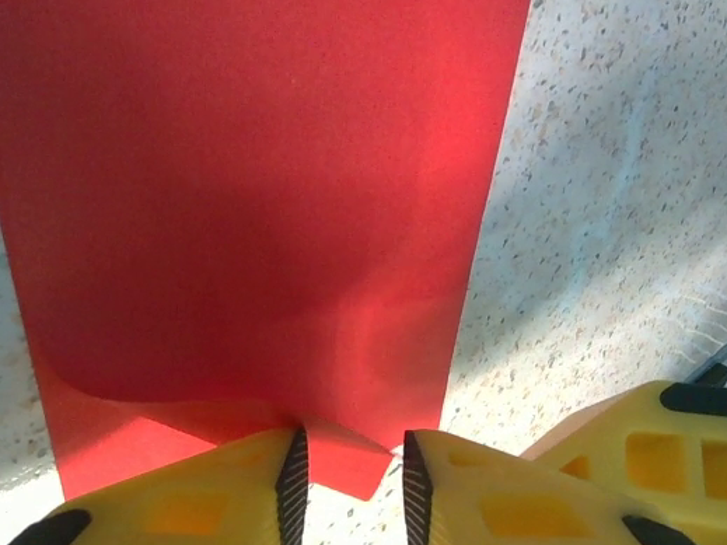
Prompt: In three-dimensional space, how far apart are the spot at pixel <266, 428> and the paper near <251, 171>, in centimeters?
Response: 5.9 centimeters

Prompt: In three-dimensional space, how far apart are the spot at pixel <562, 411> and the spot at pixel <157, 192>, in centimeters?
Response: 20.9 centimeters

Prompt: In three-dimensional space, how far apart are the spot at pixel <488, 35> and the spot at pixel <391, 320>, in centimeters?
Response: 6.7 centimeters

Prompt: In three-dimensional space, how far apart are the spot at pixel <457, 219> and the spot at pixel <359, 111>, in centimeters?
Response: 4.4 centimeters

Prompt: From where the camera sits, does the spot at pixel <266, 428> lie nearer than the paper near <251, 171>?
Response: no

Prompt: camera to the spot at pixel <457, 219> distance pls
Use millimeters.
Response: 133 millimeters

